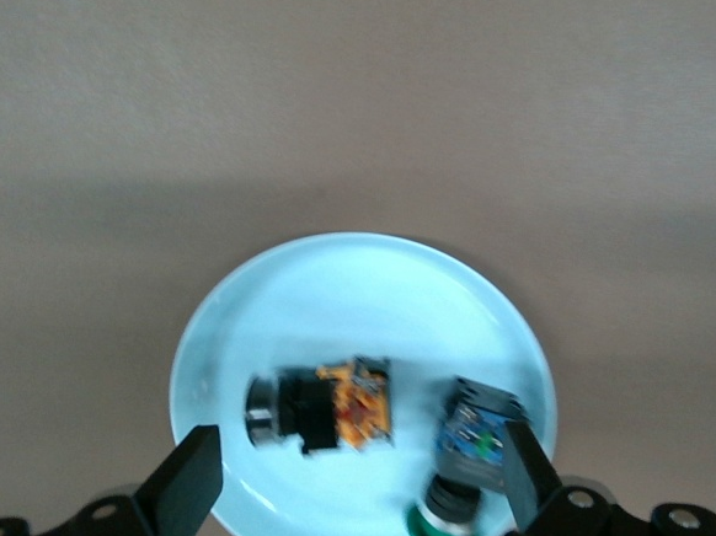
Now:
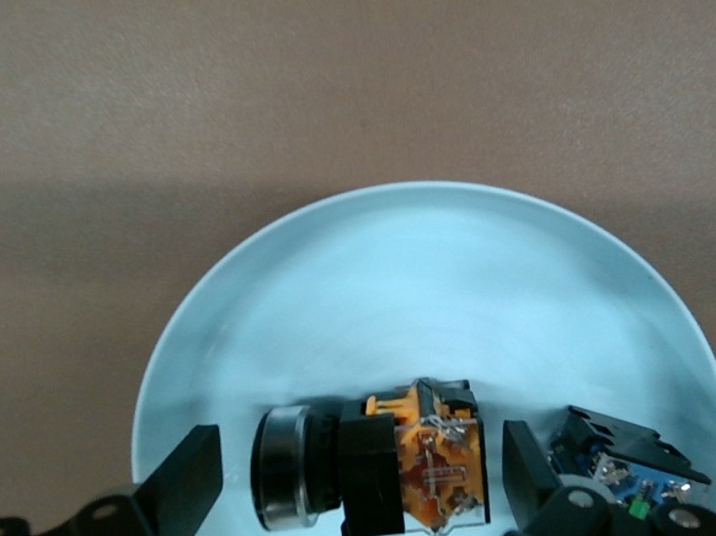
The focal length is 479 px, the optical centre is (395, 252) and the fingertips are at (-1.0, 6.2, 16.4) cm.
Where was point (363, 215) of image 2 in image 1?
[321, 251]
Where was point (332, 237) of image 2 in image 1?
[301, 263]
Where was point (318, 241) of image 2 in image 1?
[292, 265]
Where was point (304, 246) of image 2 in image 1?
[283, 267]
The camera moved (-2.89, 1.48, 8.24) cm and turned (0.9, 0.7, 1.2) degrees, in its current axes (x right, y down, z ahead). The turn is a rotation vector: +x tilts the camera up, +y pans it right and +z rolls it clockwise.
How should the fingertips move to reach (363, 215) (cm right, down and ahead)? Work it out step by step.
Match in image 1: (321, 251)
Lens distortion: small
Corrected for the turn = (321, 251) rotated by (-0.9, -0.7, -1.2) degrees = (315, 260)
Disparity in x = 315 - 363 = -48 px
Pixels from centre = 315 - 395 = -80 px
Depth = (focal length × move right - pixels from centre × move ahead) / disparity = (479 × (-2.89) - (-80) × 8.24) / (-48) = (-1384.31 - (-659.2)) / (-48) = -725.11 / (-48) = 15.1 cm
Right of the camera = (x - centre x) × depth / focal length = (363 - 395) × 15.1 / 479 = -1.0 cm
Down from the camera = (y - centre y) × depth / focal length = (215 - 252) × 15.1 / 479 = -1.2 cm
Offset = (right, down, depth) - fingertips = (-1.0, -1.2, 15.1) - (-1.0, 6.2, 16.4) = (0.0, -7.4, -1.3) cm
Between the fingers? no
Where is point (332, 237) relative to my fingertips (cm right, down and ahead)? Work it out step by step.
Match in image 1: (301, 263)
Lens distortion: small
Corrected for the turn = (301, 263) rotated by (-0.9, -0.7, -1.2) degrees = (295, 273)
Disparity in x = 295 - 332 = -37 px
Pixels from centre = 295 - 395 = -100 px
Depth = (focal length × move right - pixels from centre × move ahead) / disparity = (479 × (-2.89) - (-100) × 8.24) / (-37) = (-1384.31 - (-824)) / (-37) = -560.31 / (-37) = 15.1 cm
Right of the camera = (x - centre x) × depth / focal length = (332 - 395) × 15.1 / 479 = -2.0 cm
Down from the camera = (y - centre y) × depth / focal length = (237 - 252) × 15.1 / 479 = -0.5 cm
Offset = (right, down, depth) - fingertips = (-2.0, -0.5, 15.1) - (-1.0, 6.2, 16.4) = (-1.0, -6.7, -1.3) cm
Between the fingers? no
